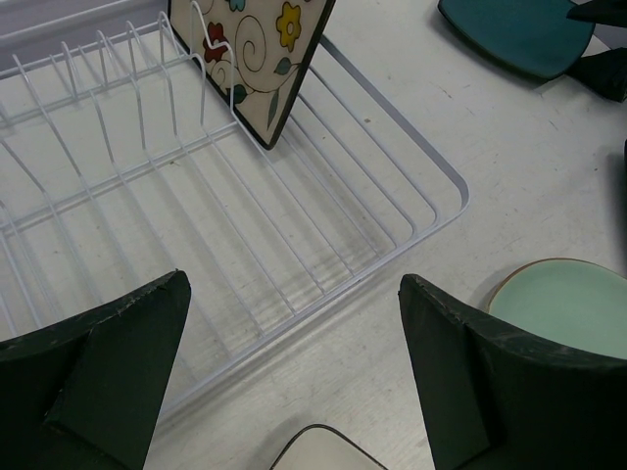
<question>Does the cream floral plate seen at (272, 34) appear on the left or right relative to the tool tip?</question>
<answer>left</answer>
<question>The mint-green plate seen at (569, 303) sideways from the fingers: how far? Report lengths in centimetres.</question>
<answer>24.9 right</answer>
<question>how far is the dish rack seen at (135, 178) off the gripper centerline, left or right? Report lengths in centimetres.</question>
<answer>15.2 left</answer>
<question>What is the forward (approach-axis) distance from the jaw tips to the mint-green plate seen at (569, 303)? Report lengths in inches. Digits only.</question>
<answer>3.8</answer>
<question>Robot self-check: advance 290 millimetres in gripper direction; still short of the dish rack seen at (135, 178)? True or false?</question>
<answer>false</answer>
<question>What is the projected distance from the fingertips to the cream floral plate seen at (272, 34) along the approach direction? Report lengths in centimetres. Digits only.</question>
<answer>24.6</answer>
